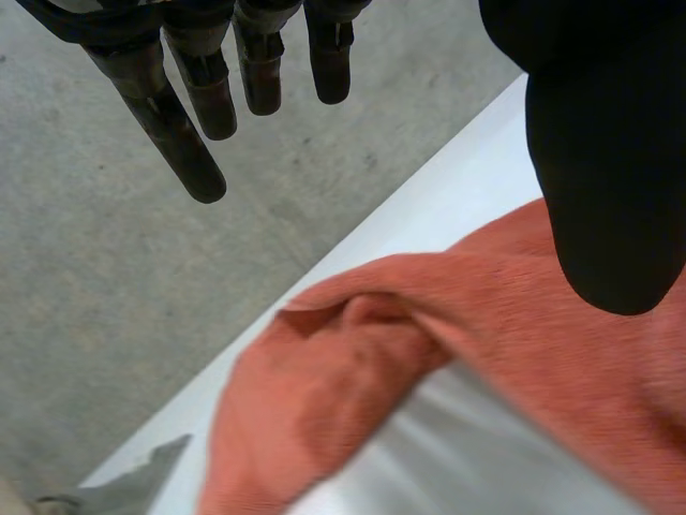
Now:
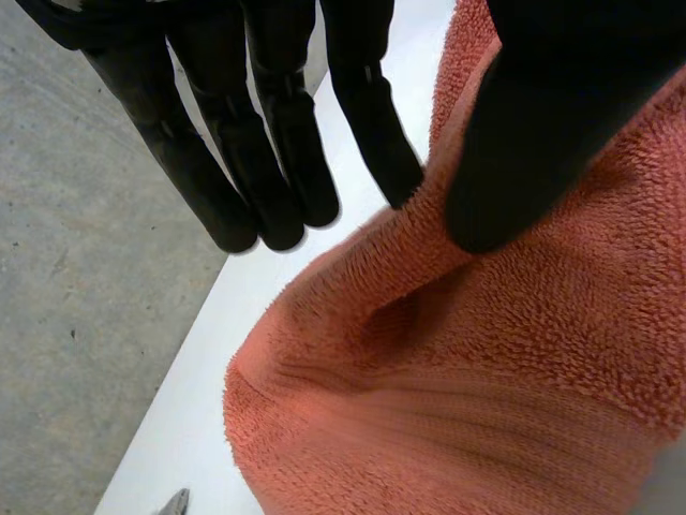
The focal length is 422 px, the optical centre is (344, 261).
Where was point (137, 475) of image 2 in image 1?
[171, 417]
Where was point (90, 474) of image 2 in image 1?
[146, 404]
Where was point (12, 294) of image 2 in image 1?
[146, 278]
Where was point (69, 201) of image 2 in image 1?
[197, 231]
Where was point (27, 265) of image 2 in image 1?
[160, 263]
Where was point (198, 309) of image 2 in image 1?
[249, 325]
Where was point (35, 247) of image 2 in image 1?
[168, 254]
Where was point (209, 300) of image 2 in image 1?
[257, 322]
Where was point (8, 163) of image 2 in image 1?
[172, 200]
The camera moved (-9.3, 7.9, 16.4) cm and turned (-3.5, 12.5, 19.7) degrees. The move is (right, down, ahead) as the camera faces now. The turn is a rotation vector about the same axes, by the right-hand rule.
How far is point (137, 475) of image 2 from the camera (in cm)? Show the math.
Match in image 1: (171, 417)
Lens distortion: small
Corrected for the turn = (171, 417) rotated by (3.5, -12.5, -19.7) degrees = (127, 472)
Parallax in x = 127 - 137 = -10 px
Pixels from centre = 127 - 344 = -217 px
Depth = (focal length · move right - pixels from centre · move ahead) / parallax = (422 · (-9.3) - (-217) · 16.4) / (-10) = (-3924.6 - (-3558.8)) / (-10) = -365.8 / (-10) = 36.6 cm
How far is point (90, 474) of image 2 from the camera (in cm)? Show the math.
Match in image 1: (146, 404)
Lens distortion: small
Corrected for the turn = (146, 404) rotated by (3.5, -12.5, -19.7) degrees = (93, 472)
Parallax in x = 93 - 90 = 3 px, too small to triangulate
Estimated depth ≈ 40.9 cm
